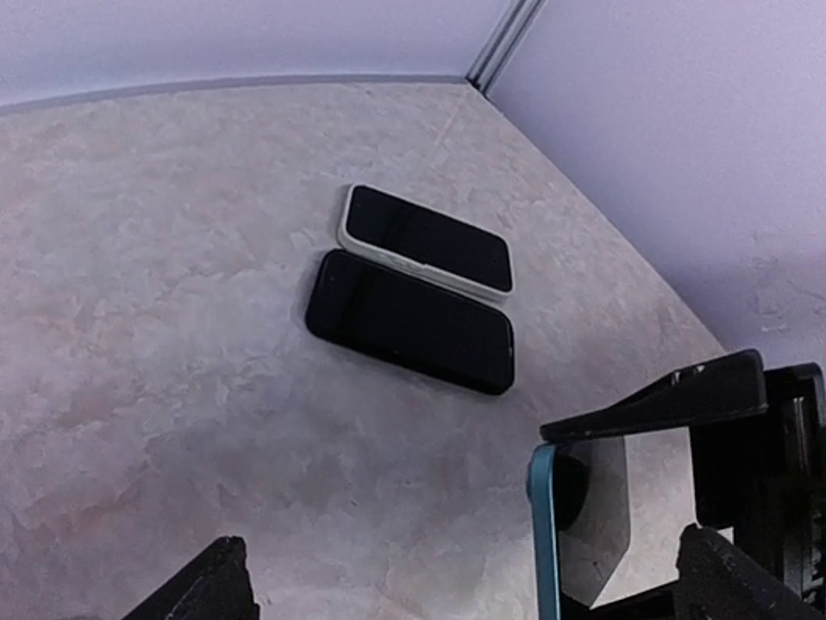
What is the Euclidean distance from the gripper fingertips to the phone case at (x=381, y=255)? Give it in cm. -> 32.6
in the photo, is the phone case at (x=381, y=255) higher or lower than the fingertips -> higher
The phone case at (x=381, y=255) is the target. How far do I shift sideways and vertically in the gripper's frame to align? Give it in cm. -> left 5.6, down 6.5
